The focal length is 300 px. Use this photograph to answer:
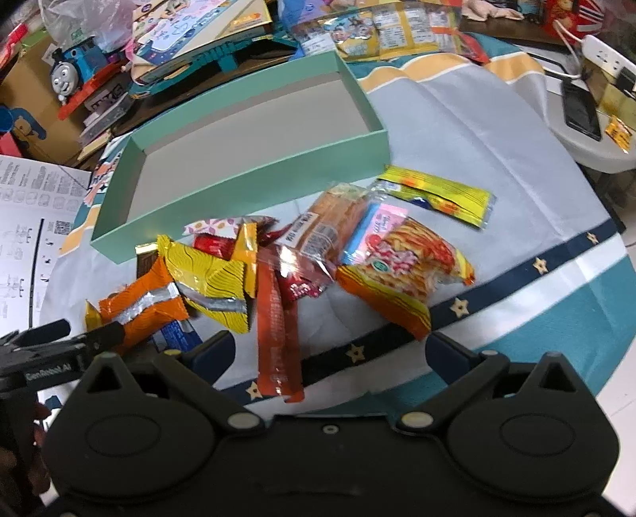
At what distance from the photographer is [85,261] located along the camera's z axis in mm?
349

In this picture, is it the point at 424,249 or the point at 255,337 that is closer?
the point at 424,249

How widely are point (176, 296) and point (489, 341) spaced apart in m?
0.271

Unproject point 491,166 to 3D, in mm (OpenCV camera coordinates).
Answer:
(175, -103, 274)

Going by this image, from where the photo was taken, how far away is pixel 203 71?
54.1 cm

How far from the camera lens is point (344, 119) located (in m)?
0.355

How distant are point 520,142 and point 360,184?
8.37 inches

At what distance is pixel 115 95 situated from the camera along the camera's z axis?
55.9 cm

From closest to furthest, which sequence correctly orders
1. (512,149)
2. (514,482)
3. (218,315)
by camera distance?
(514,482), (218,315), (512,149)

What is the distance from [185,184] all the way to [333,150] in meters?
0.227

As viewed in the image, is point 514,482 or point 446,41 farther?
point 446,41

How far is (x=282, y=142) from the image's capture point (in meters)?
0.357

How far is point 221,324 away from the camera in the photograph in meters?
0.257

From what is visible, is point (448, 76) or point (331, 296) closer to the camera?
point (331, 296)

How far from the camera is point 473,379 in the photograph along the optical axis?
68mm

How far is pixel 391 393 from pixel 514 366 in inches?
5.42

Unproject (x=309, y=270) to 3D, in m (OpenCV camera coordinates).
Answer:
(-0.014, 0.006, 0.207)

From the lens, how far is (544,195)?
24.7 centimetres

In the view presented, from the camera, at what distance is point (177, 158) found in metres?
0.404

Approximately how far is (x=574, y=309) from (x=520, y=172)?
0.522 ft

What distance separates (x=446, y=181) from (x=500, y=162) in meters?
0.097

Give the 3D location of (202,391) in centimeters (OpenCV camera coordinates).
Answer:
(-3.1, 3.2, 6.4)

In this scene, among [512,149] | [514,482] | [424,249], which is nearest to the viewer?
[514,482]
